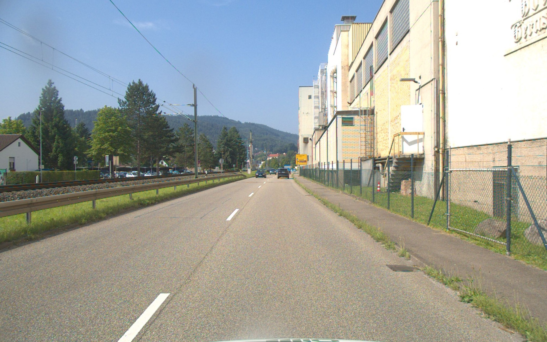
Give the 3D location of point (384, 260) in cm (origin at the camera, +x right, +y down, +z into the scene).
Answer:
(186, 154, 805)

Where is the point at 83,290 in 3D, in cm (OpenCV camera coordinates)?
(-248, 149, 587)

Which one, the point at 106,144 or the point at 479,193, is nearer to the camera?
the point at 479,193

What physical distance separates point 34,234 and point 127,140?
70129 mm

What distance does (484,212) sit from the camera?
14978 mm

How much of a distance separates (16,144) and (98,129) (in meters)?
18.6

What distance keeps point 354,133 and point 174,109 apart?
2484cm

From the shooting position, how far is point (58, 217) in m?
13.2

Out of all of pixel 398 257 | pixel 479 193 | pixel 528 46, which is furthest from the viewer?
pixel 479 193

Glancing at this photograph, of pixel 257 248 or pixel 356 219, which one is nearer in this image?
pixel 257 248

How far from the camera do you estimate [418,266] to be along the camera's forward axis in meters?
7.71

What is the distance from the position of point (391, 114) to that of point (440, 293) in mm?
21509

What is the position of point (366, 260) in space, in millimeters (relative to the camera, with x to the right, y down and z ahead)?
(1540, 1529, 8021)

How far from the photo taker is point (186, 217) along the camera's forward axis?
1477cm

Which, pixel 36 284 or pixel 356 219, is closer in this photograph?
pixel 36 284

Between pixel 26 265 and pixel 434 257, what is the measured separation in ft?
22.2

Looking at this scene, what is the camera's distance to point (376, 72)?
3117 centimetres

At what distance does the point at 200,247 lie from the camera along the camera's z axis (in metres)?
9.11

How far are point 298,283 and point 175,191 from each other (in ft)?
70.6

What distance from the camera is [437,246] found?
29.6 ft

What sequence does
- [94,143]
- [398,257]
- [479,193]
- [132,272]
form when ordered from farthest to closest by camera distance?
[94,143], [479,193], [398,257], [132,272]

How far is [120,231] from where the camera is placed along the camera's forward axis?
1144cm

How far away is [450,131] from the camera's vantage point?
694 inches
